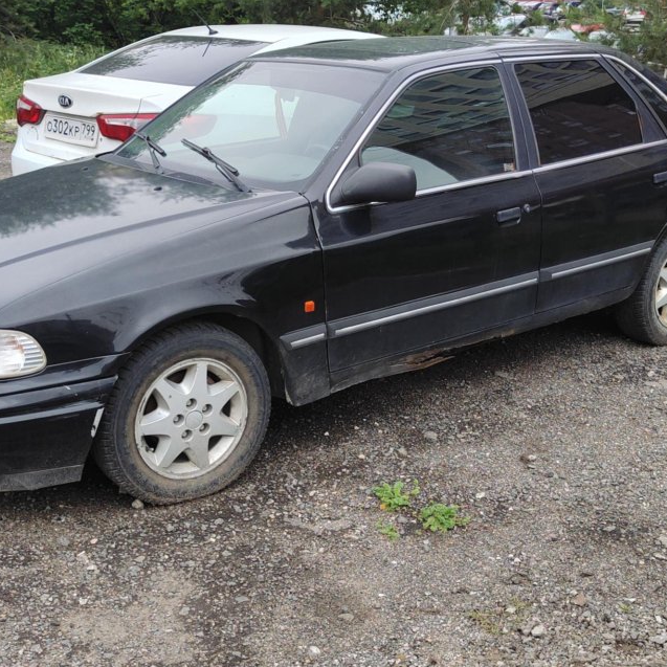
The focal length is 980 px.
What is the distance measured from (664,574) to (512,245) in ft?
5.49

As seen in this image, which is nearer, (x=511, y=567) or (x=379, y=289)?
(x=511, y=567)

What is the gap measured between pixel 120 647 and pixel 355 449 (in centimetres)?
155

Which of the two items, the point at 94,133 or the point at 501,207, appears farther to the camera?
the point at 94,133

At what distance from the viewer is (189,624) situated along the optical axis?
3.04 m

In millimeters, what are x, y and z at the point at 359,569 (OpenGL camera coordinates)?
(90, -810, -3378)

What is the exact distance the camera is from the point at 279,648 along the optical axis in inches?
116

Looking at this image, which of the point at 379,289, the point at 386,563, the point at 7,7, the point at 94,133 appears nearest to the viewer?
the point at 386,563

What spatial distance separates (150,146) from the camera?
4545 millimetres

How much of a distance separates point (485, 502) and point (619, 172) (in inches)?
78.9

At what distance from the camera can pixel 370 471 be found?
4.03 metres

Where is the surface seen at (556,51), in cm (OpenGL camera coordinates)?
(111, 140, -487)

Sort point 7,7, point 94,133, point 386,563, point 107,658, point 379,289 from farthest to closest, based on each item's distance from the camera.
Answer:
1. point 7,7
2. point 94,133
3. point 379,289
4. point 386,563
5. point 107,658

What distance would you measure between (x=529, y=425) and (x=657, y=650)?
1.59m

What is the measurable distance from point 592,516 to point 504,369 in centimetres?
150

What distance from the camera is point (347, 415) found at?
179 inches

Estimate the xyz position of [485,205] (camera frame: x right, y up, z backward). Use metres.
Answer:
(0.68, 0.57, -4.36)

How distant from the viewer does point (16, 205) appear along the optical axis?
13.1 feet

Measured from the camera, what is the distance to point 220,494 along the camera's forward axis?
382cm

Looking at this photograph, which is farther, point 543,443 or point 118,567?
point 543,443

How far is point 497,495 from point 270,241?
1343 millimetres

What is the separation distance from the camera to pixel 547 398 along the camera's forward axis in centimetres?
483

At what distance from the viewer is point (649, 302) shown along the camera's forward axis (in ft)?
17.5
